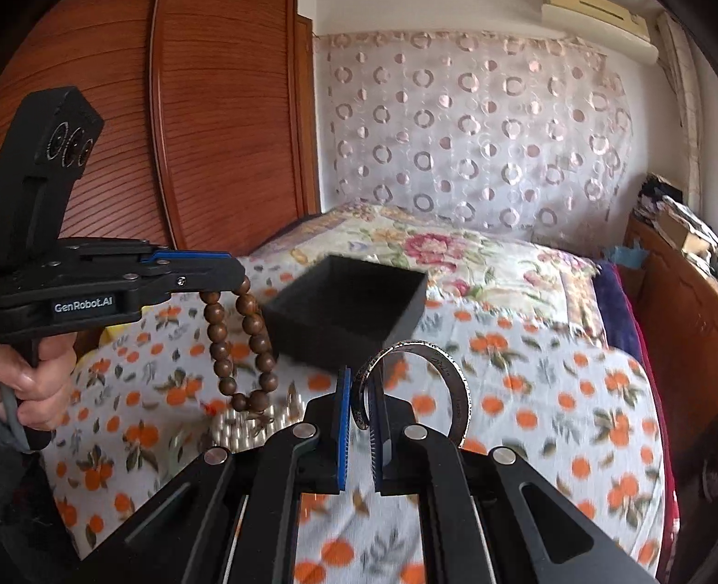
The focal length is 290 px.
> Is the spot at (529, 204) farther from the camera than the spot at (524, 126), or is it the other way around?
The spot at (529, 204).
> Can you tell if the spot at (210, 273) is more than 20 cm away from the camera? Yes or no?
No.
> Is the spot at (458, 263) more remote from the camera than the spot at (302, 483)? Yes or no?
Yes.
